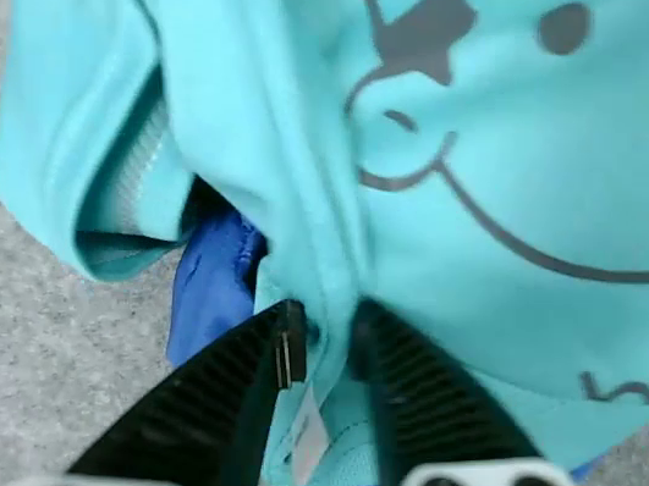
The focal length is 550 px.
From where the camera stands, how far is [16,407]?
0.20 m

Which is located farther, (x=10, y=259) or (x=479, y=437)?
(x=10, y=259)

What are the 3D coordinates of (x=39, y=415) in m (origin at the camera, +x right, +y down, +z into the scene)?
(-0.101, 0.061, 0.199)

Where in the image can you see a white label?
(304, 432)

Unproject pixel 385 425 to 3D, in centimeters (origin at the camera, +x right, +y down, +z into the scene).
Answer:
(1.0, 3.0, 9.1)

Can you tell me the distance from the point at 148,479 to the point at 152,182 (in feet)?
0.24

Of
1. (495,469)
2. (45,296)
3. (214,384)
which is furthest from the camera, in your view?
(45,296)

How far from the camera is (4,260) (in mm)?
178

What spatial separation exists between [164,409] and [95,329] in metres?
0.10

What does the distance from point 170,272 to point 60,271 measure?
3.5 cm

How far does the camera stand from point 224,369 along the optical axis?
10.5cm

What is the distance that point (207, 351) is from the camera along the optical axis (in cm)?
11.1

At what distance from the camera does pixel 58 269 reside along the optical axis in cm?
17.9

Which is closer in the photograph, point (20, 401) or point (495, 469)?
point (495, 469)

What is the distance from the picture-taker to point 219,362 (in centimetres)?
10.7

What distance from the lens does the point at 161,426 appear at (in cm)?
9.0

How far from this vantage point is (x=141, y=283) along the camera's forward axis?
0.18 meters
